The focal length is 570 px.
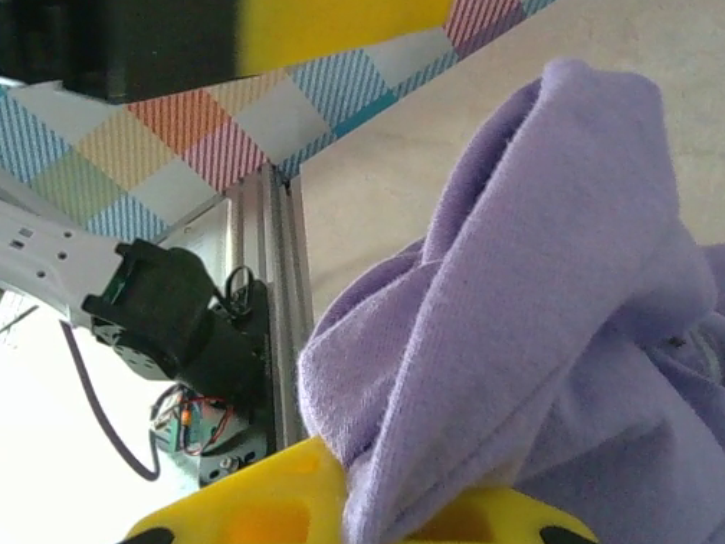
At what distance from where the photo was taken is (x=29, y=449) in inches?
24.53

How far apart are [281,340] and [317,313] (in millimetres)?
39

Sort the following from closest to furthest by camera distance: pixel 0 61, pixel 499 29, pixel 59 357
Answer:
pixel 0 61 < pixel 499 29 < pixel 59 357

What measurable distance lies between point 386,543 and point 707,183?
1.245ft

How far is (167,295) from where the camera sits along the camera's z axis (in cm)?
40.3

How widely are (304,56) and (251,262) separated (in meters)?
0.490

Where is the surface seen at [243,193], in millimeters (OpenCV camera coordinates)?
(-148, -98, 698)

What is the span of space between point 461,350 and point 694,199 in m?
0.358

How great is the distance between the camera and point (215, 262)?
2.092 ft

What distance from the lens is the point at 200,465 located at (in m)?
0.450

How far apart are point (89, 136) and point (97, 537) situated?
16.90 inches

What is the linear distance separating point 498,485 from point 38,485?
63.8cm

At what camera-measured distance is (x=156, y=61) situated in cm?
12.1

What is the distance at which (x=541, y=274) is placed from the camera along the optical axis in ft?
0.239

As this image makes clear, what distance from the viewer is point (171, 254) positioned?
41.9 centimetres

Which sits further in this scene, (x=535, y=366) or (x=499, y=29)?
(x=499, y=29)

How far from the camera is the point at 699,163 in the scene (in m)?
0.372

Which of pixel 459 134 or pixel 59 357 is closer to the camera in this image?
pixel 459 134

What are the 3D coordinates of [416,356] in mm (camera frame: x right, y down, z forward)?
(6, 10, 65)

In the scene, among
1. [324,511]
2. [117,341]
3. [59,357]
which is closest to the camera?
[324,511]

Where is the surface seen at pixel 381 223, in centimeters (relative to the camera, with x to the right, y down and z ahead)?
(1.7, -4.4, 51.6)

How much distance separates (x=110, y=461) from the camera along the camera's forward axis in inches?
20.88

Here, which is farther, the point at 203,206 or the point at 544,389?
the point at 203,206
